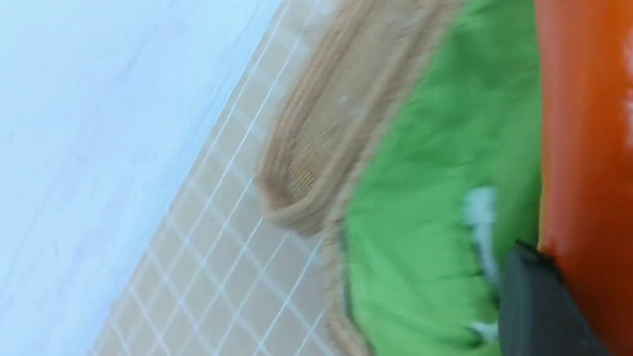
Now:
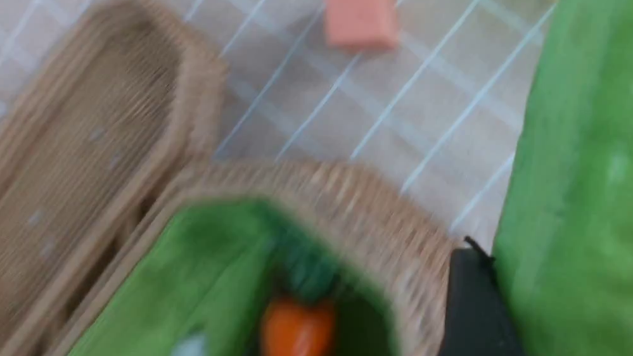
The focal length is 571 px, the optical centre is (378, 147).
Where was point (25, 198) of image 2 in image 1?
[335, 86]
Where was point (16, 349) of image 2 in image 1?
[347, 137]
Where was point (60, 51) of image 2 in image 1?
out of view
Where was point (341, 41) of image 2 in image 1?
out of view
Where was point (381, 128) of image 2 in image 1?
out of view
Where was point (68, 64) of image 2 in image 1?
out of view
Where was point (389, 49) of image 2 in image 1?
out of view
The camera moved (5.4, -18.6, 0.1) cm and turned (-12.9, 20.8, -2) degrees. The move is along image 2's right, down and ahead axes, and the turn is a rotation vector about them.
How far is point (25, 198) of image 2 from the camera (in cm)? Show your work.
Match in image 1: (335, 86)
Lens distortion: small
Corrected for the turn = (335, 86) rotated by (12.9, -20.8, 2) degrees = (106, -71)
Parallax in y = -71 - 198 = -269 px
Pixels from centre = -71 - 147 = -218 px
Depth = (focal length * move down - pixels from centre * move ahead) / parallax = (571 * (-18.6) - (-218) * 0.1) / (-269) = (-10620.6 - (-21.8)) / (-269) = -10598.8 / (-269) = 39.4 cm
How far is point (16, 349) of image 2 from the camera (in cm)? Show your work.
Match in image 1: (347, 137)
Lens distortion: small
Corrected for the turn = (347, 137) rotated by (12.9, -20.8, 2) degrees = (122, -8)
Parallax in y = -8 - 349 = -357 px
Pixels from centre = -8 - 147 = -155 px
Depth = (focal length * move down - pixels from centre * move ahead) / parallax = (571 * (-18.6) - (-155) * 0.1) / (-357) = (-10620.6 - (-15.5)) / (-357) = -10605.1 / (-357) = 29.7 cm
